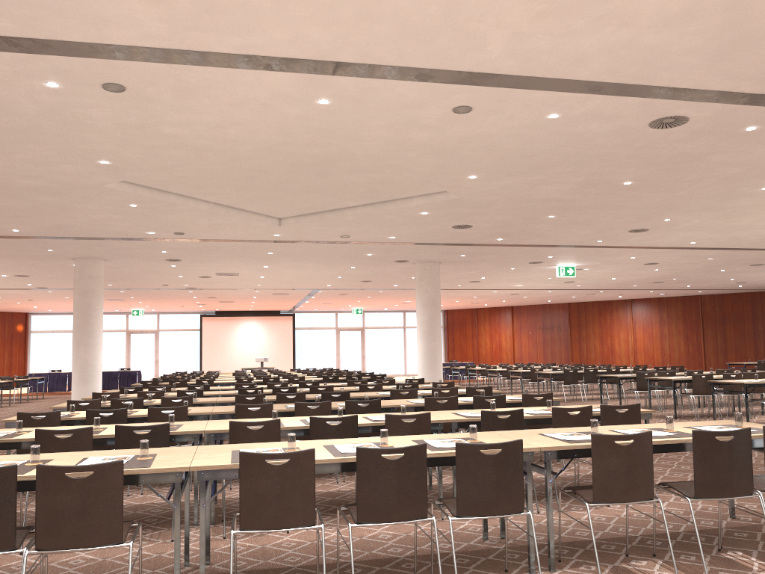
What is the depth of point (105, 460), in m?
4.23
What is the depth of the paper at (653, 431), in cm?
508.8
